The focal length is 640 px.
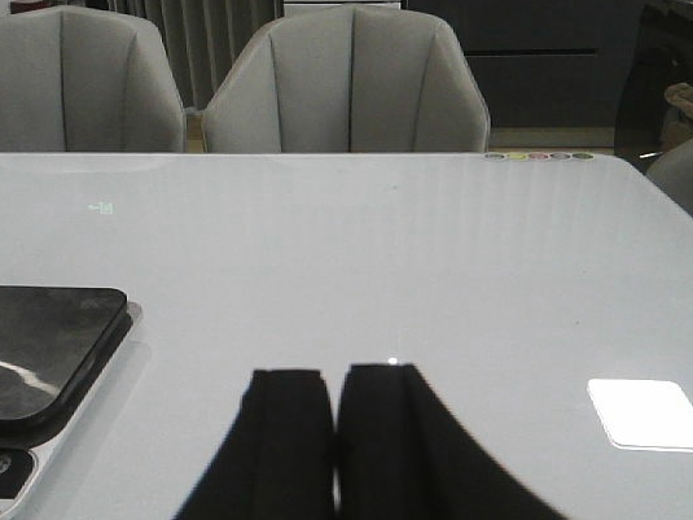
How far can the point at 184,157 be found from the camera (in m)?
0.868

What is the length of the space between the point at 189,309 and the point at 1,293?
0.443 feet

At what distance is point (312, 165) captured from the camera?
0.833m

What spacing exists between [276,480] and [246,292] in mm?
452

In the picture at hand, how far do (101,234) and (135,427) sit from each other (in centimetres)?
31.4

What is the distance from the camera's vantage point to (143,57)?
110.5 centimetres

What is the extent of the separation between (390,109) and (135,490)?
90.1 cm

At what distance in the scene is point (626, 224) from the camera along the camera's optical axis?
0.655m

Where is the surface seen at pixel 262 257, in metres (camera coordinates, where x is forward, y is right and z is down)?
(0.593, -0.079, -0.002)

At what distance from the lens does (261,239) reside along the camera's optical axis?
2.062ft

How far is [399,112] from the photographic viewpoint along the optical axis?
1125 millimetres

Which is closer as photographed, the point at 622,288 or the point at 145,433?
the point at 145,433

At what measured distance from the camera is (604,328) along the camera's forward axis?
1.596 feet

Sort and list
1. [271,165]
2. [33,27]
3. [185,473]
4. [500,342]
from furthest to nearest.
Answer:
[33,27] > [271,165] > [500,342] > [185,473]

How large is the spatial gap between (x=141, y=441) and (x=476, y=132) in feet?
2.576

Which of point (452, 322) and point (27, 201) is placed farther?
point (27, 201)

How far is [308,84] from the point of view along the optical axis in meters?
1.145

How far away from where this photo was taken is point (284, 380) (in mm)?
116

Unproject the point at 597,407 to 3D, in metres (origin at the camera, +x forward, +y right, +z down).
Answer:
(0.407, 0.155, 0.091)

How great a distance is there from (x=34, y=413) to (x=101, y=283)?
0.222 m

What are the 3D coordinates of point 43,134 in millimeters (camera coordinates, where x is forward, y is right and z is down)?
(1173, -568, -235)

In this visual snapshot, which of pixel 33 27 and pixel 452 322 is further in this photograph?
pixel 33 27

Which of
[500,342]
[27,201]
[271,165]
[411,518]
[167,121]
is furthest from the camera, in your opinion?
[167,121]
